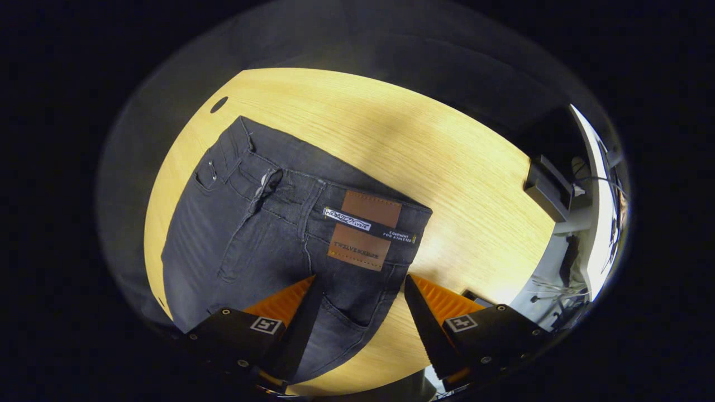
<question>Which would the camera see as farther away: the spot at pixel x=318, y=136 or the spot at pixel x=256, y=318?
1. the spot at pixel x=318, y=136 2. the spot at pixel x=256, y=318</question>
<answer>1.</answer>
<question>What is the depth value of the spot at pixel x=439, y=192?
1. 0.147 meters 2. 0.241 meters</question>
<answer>1.</answer>
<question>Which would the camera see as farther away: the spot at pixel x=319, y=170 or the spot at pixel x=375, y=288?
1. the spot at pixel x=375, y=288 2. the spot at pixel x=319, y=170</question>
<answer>2.</answer>
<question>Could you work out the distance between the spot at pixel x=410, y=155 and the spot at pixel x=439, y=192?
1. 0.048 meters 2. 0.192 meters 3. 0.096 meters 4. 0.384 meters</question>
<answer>1.</answer>
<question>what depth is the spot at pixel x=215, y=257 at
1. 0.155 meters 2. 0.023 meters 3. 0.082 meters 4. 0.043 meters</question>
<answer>1.</answer>
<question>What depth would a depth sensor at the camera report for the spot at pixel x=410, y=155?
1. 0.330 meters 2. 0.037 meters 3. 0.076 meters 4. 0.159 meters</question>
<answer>4.</answer>
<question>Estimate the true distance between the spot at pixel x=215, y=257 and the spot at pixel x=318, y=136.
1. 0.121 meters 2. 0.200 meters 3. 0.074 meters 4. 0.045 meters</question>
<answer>2.</answer>
